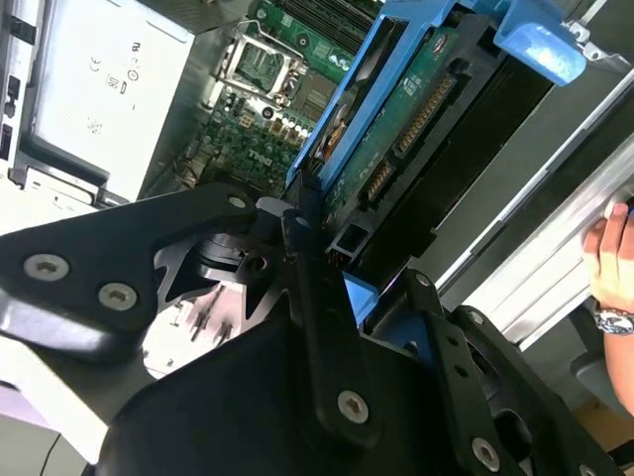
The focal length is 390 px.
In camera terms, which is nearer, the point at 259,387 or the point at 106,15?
the point at 259,387

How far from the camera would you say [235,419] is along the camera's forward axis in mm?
61

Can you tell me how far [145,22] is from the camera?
226 mm

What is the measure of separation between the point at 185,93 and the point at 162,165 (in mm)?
70

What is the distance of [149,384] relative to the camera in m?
0.066

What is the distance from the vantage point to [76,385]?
60 mm

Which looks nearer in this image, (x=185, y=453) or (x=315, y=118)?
(x=185, y=453)

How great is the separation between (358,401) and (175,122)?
27.6 cm

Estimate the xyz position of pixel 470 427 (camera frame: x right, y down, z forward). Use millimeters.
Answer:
(28, 35, 71)

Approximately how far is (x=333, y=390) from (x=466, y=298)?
0.270 meters

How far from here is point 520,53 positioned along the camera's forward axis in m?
0.094

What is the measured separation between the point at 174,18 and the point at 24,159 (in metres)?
0.143

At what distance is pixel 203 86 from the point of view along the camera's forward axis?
33.0cm

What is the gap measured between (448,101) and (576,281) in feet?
1.721

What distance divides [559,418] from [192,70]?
27.4cm

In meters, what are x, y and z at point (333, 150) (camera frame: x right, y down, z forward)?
(0.008, -0.036, 0.165)

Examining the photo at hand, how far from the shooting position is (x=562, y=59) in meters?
0.093

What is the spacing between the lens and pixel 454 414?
73 mm

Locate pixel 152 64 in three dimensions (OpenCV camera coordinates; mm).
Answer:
(-100, -105, 239)

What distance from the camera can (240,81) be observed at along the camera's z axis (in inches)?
14.65

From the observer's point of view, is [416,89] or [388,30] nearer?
[416,89]

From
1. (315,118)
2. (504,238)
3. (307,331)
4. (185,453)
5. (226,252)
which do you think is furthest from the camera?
(315,118)

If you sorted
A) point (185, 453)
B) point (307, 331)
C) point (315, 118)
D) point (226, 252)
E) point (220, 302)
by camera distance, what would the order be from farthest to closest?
1. point (220, 302)
2. point (315, 118)
3. point (226, 252)
4. point (307, 331)
5. point (185, 453)
